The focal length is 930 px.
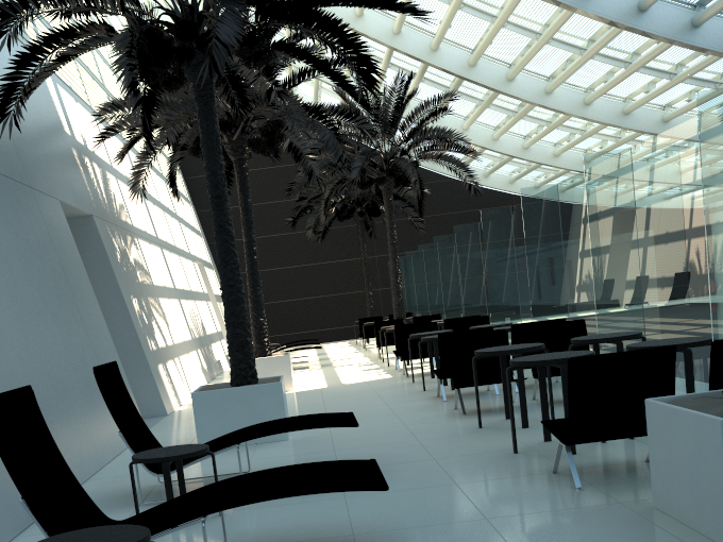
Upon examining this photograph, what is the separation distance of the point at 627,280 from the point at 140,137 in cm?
974

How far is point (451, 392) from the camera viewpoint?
12.9 meters

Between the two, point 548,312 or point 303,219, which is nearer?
point 548,312

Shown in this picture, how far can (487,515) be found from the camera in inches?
222

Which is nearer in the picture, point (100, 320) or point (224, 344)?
point (100, 320)

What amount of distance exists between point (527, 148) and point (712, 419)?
2520 cm

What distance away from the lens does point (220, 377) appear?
22.0 metres

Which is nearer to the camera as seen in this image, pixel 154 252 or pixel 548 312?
pixel 548 312

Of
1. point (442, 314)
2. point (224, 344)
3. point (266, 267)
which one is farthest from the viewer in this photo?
point (266, 267)

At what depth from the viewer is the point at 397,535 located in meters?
5.39

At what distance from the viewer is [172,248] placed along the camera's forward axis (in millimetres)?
23257

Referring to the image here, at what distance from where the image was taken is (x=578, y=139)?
87.8 feet

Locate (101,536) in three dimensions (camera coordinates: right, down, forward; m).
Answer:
(-1.16, 1.17, 3.95)

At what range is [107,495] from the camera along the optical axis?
7769 millimetres

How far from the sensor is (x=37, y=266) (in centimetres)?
1000

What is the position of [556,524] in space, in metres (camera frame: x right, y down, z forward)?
(1.13, 1.45, 5.26)

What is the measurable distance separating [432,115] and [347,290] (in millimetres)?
13233

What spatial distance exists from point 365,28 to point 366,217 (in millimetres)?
11583

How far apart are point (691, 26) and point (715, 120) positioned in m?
10.5

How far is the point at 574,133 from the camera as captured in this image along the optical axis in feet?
86.4

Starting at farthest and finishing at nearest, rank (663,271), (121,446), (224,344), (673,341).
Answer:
(224,344) > (121,446) > (663,271) > (673,341)

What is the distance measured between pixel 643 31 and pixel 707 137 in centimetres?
1031

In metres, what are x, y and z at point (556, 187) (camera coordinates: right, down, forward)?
(2.63, -1.09, 13.12)
